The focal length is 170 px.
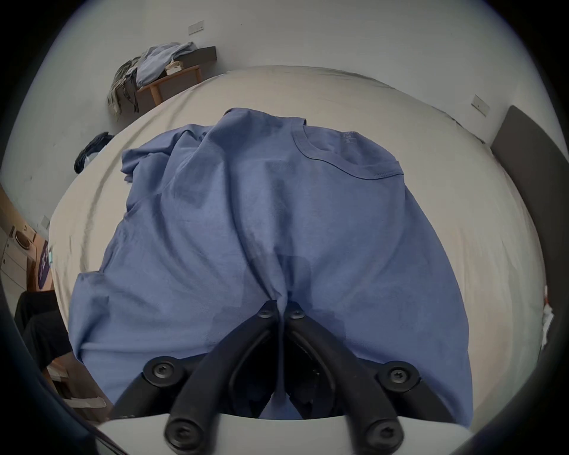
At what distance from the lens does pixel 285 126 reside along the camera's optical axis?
246 millimetres

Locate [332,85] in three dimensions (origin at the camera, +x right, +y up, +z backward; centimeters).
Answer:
(17.1, 51.1, -44.3)

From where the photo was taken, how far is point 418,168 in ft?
0.642

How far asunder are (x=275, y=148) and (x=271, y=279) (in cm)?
17.0

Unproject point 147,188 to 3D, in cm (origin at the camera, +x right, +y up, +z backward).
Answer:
(-18.4, 5.4, -17.4)

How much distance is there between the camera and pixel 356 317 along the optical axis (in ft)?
0.405

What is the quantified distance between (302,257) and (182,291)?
0.115 metres

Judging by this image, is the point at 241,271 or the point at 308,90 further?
the point at 308,90

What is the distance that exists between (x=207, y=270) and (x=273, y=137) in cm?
20.1

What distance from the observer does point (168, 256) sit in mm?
141

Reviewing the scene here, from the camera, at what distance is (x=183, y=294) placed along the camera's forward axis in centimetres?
12.8

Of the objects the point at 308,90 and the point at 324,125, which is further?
the point at 308,90

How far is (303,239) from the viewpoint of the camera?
0.500 ft

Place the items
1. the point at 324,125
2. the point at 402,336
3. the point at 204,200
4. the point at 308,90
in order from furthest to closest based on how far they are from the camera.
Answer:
the point at 308,90
the point at 324,125
the point at 204,200
the point at 402,336

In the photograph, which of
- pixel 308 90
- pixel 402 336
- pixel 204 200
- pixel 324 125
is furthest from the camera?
pixel 308 90

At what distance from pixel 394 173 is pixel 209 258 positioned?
0.238 meters

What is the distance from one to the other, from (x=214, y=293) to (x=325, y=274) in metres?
0.098

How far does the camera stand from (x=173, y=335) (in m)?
0.111

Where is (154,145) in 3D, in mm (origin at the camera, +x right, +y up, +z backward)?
(-234, 149, -220)

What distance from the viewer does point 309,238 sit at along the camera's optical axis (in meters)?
0.152

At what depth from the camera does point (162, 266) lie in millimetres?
137

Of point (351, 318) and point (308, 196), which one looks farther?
point (308, 196)

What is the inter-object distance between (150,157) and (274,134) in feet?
0.665
